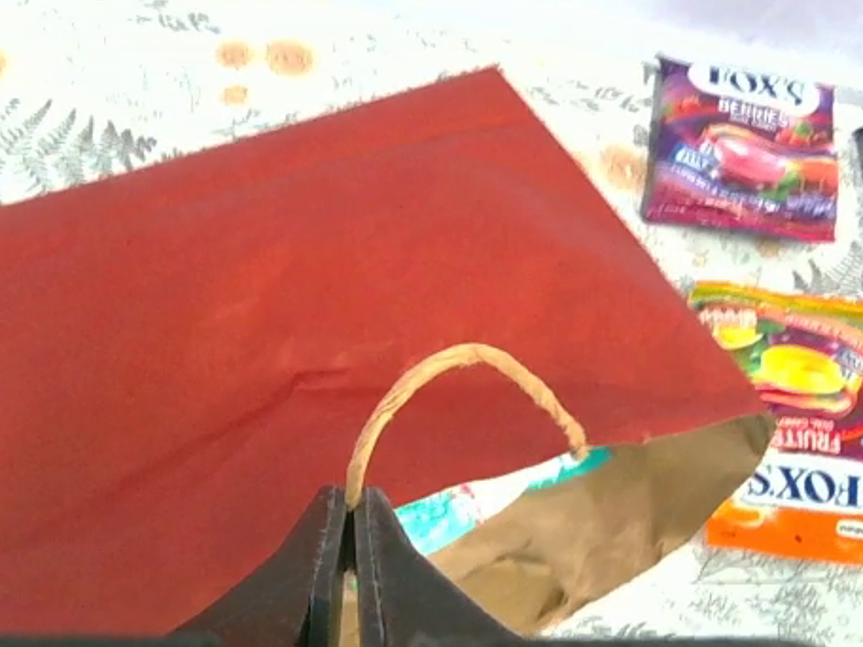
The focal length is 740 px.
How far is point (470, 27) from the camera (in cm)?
57.3
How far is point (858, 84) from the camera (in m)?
0.614
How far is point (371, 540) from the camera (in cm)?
11.2
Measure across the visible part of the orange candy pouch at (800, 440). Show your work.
True size ≈ 17.3 cm
Opposite edges: (791, 295), (809, 558)
Apparent size = √((809 − 791)² + (558 − 295)²) = 264 px
